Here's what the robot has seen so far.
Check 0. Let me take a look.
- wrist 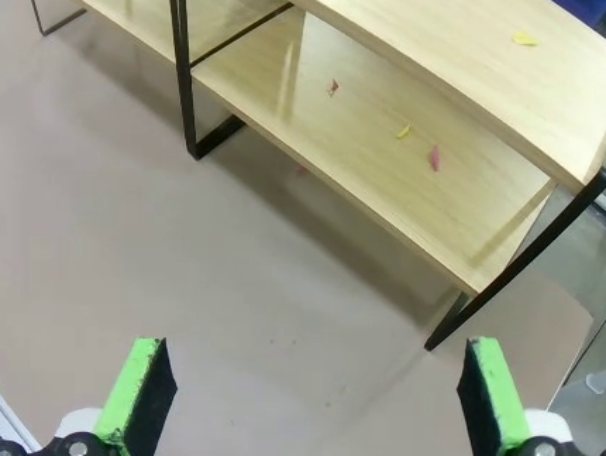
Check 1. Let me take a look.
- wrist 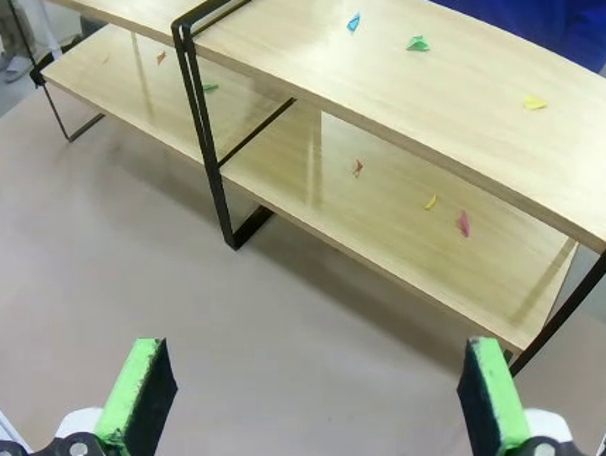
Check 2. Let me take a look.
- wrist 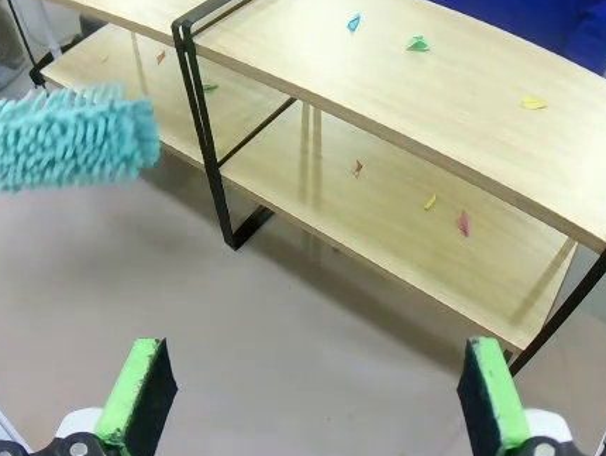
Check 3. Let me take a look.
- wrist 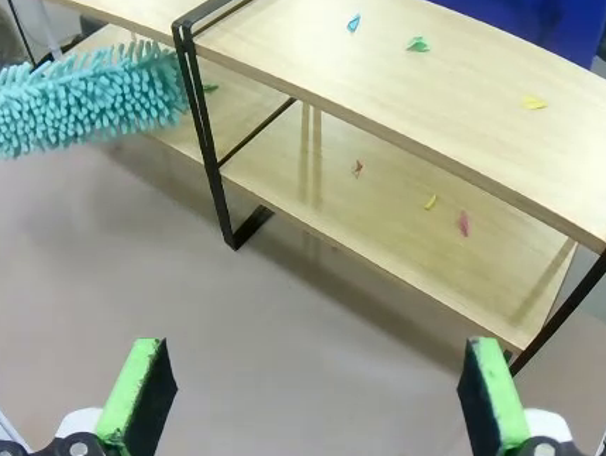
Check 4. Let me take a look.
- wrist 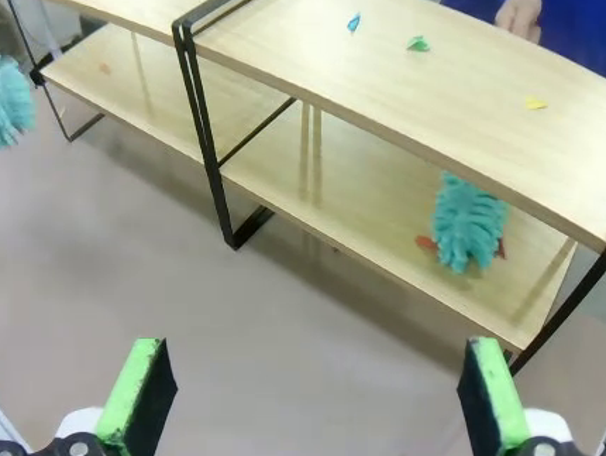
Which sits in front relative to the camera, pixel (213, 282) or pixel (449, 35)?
Pixel (449, 35)
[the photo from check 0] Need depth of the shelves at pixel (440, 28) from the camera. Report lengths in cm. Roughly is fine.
Roughly 36cm
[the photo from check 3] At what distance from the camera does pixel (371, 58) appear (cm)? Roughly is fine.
Roughly 42cm
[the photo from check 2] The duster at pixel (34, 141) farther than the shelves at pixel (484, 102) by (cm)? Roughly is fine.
Roughly 8cm
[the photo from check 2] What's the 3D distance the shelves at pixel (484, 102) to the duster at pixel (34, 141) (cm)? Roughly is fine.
Roughly 43cm
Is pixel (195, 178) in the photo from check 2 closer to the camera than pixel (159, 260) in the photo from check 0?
No
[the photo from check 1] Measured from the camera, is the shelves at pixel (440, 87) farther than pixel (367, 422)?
No
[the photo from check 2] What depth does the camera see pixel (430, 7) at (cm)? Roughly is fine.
Roughly 48cm
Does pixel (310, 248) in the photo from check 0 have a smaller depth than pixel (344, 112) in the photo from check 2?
No
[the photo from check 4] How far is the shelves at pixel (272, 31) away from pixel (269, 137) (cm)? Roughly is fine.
Roughly 19cm
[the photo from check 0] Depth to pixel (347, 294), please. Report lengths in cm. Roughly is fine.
Roughly 61cm
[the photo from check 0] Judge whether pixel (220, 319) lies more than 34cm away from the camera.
Yes
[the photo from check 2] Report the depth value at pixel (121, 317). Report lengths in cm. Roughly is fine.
Roughly 66cm
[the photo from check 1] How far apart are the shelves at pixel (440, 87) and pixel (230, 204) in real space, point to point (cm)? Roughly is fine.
Roughly 44cm
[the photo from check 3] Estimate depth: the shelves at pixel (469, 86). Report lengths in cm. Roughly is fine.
Roughly 40cm
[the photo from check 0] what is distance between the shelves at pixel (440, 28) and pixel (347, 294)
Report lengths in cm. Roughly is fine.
Roughly 35cm
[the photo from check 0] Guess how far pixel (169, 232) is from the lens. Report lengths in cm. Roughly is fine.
Roughly 63cm
